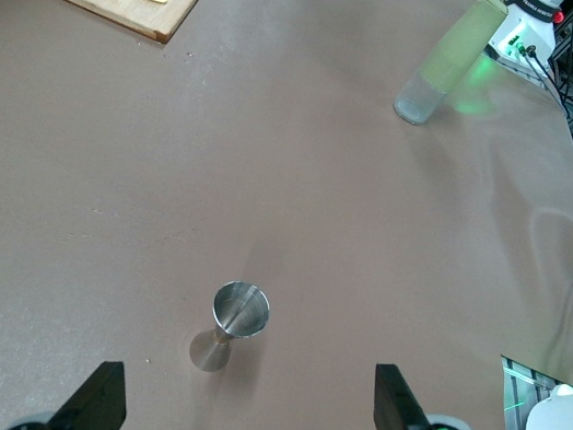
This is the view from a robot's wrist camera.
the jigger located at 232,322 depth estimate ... 358mm
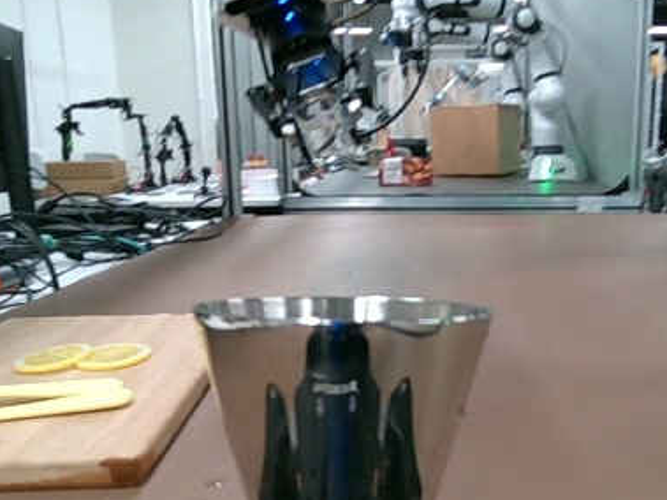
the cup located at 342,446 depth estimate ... 98mm
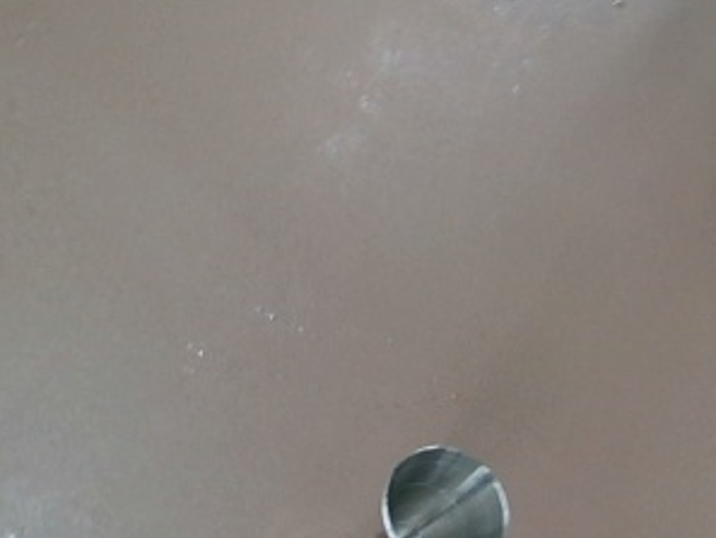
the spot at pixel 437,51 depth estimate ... 611mm
